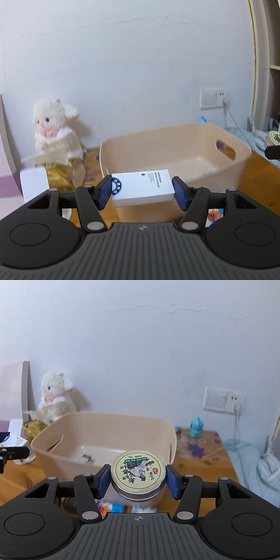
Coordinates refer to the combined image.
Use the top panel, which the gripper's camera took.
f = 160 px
Next: the spot at pixel [33, 130] or the white box located at [143, 188], which is closer to the camera?
the white box located at [143, 188]
Is the bin located at [240, 151] less than 100 millimetres away from where the picture was taken?
no
Does the spot at pixel [177, 161] or the spot at pixel [141, 184] sit farther from the camera?
the spot at pixel [177, 161]
Please report the distance between the lens and the spot at pixel [229, 98]. A rough figure will do.
676 millimetres
How far into the scene is the spot at pixel [59, 106], counting from the camera? A rough figure will do.
426 millimetres
Give me the direct distance from the bin located at [240, 151] to the spot at pixel [177, 161]. A rough figure will do.
189 millimetres
Estimate the true distance between the white box located at [143, 188] and the spot at pixel [149, 14]. A rough figure will do.
579 millimetres
What's the camera's distance to the spot at pixel [53, 18]? A rough figure will do.
364 millimetres
